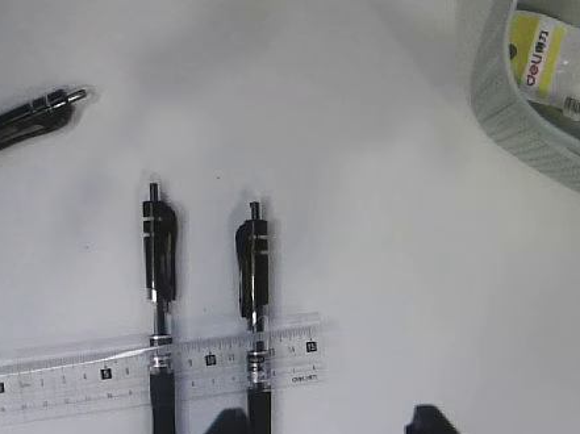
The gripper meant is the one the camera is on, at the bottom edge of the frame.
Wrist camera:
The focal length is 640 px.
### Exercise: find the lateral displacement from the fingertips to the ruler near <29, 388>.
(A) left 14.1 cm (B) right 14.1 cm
(A)

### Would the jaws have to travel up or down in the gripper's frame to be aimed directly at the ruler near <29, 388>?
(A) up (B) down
(B)

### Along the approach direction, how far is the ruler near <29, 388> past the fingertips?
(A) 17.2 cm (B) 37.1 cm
(A)

